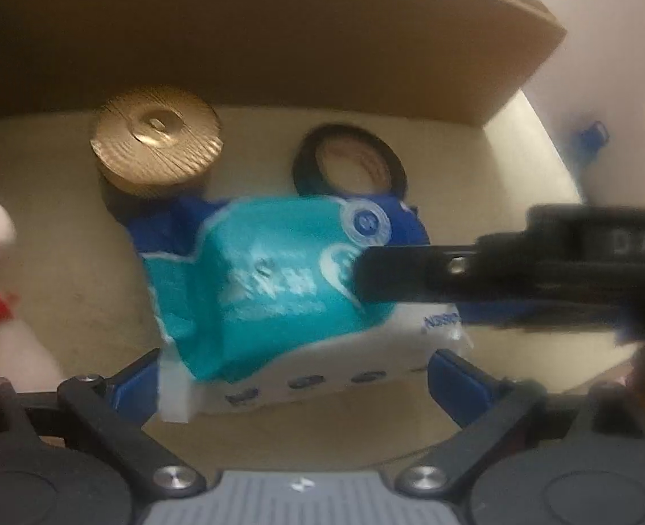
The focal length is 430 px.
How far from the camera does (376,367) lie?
150 mm

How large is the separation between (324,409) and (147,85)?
7.56 inches

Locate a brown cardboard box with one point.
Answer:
(241,20)

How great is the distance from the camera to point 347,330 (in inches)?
5.49

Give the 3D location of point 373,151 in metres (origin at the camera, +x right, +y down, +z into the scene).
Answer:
(0.032, -0.069, 0.261)

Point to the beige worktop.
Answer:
(70, 265)

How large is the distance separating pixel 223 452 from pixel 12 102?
0.707 feet

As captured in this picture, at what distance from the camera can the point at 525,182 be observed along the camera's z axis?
0.34m

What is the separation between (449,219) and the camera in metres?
0.28

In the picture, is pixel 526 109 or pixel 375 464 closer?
pixel 375 464

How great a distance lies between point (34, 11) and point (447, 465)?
0.734 ft

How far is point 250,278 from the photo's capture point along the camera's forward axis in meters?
0.13

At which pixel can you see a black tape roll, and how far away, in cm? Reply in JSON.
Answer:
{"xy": [350, 162], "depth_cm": 25.7}

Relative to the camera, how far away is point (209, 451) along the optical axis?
0.17 m

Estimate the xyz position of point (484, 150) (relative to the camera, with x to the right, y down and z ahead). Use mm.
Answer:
(137, -93, 332)

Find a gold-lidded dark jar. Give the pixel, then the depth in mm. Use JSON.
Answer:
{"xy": [156, 142], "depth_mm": 171}

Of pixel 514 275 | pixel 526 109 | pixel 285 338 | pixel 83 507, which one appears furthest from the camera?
pixel 526 109

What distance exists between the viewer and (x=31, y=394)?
3.25 inches

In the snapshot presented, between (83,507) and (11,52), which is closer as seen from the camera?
(83,507)

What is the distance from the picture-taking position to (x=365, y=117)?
289 millimetres

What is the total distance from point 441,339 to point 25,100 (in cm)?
24.3
